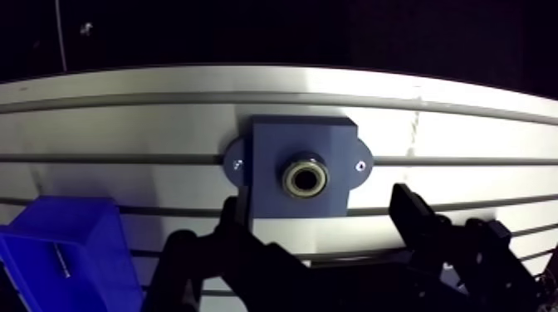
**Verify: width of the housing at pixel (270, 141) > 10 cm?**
No

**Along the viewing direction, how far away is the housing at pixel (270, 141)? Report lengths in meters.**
0.222 m

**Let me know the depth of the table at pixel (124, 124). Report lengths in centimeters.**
23.6 cm

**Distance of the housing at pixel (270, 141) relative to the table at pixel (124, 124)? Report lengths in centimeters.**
11.8 cm

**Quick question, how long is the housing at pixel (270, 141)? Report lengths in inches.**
4.7 in

